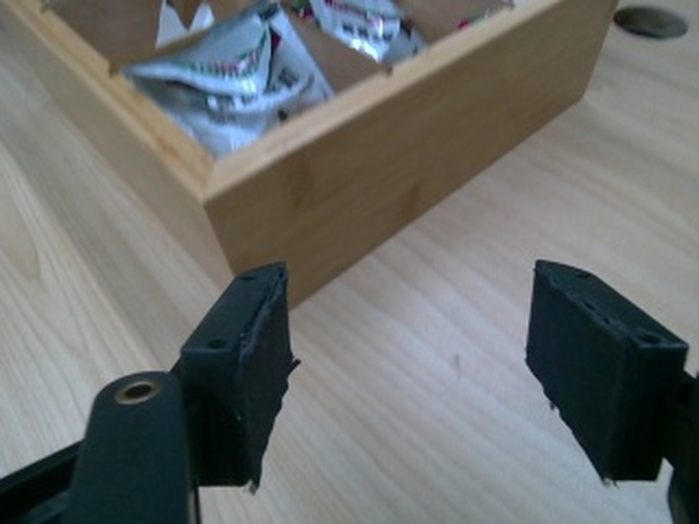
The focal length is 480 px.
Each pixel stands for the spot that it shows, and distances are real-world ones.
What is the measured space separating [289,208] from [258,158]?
0.074ft

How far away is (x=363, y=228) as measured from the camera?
0.194 m

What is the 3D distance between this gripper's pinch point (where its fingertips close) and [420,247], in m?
0.101

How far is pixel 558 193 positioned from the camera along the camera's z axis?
0.226 m

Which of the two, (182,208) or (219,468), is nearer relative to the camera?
(219,468)

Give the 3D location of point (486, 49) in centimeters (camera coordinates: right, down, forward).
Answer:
(5.2, -8.1, 17.8)

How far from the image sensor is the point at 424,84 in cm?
16.5

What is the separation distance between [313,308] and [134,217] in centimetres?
10.5

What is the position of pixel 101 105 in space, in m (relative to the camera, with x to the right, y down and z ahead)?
(-0.089, -0.056, 0.173)

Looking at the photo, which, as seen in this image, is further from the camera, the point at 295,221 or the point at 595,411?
the point at 295,221

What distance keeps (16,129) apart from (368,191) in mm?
231

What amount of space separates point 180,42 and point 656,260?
0.213 m

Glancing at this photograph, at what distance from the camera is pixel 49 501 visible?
0.062 meters

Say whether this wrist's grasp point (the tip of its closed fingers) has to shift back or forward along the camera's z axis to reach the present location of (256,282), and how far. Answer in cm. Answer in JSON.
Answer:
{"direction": "back", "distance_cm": 1.9}

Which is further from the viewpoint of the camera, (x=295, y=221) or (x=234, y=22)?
(x=234, y=22)

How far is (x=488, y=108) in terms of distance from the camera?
205 mm

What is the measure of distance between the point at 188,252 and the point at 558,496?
0.171 metres

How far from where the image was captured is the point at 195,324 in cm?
19.4

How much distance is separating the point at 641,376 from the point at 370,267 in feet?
0.474

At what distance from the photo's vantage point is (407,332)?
185 millimetres

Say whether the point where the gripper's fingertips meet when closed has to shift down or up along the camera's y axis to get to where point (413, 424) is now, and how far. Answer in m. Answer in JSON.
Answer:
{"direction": "down", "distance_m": 0.050}

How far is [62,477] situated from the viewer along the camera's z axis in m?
0.064

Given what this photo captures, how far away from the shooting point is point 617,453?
0.231ft

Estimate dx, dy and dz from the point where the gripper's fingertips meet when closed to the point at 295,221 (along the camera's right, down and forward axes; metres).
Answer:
(-0.032, -0.020, 0.052)

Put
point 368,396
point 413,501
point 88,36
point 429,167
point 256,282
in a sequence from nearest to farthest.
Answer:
point 256,282 < point 413,501 < point 368,396 < point 429,167 < point 88,36

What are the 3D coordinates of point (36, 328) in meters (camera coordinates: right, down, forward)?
(-0.127, 0.027, 0.198)

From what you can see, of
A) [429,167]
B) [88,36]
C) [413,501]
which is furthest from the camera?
[88,36]
